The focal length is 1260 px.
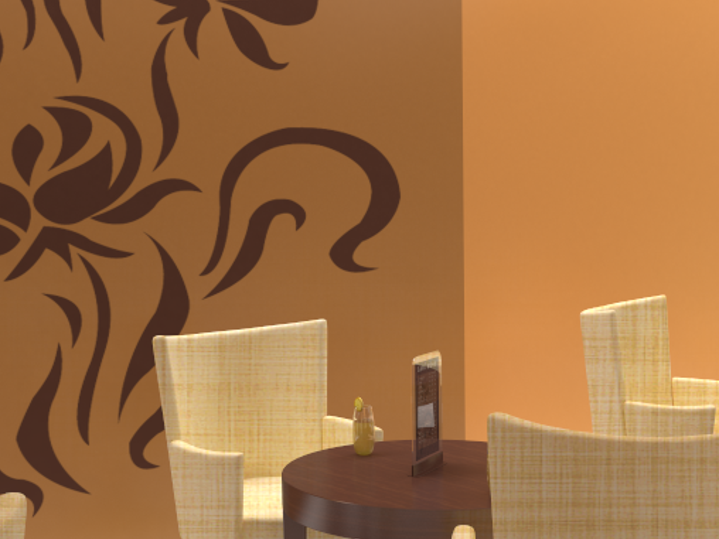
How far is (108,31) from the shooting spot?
462 centimetres

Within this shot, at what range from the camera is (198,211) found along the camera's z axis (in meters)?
4.85

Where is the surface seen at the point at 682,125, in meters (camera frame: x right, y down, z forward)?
(1.56, -0.70, 6.13)

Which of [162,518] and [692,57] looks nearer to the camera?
[162,518]

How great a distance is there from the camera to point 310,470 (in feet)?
11.9

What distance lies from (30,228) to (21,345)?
0.43 m

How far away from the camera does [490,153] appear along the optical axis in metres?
5.56

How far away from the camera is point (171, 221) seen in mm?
4797

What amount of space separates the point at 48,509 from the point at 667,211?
3.25 meters

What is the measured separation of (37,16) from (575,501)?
9.36 feet

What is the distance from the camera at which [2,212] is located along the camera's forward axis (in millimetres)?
4459

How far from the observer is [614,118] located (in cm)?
591

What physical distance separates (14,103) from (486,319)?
89.6 inches

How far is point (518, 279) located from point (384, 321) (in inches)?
28.6

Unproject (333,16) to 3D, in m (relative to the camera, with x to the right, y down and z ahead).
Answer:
(-0.11, -1.03, 5.11)

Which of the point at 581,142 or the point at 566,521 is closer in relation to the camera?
the point at 566,521

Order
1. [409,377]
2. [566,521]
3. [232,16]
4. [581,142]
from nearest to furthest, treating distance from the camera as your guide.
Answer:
1. [566,521]
2. [232,16]
3. [409,377]
4. [581,142]

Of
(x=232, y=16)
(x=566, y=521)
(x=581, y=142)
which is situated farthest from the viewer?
(x=581, y=142)

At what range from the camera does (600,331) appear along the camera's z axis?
4.77 metres

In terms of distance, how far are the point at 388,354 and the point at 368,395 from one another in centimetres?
19

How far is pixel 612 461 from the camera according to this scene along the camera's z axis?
2545 millimetres

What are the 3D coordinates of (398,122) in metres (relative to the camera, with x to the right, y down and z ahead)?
(0.16, -0.62, 5.30)

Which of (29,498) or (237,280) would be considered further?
(237,280)
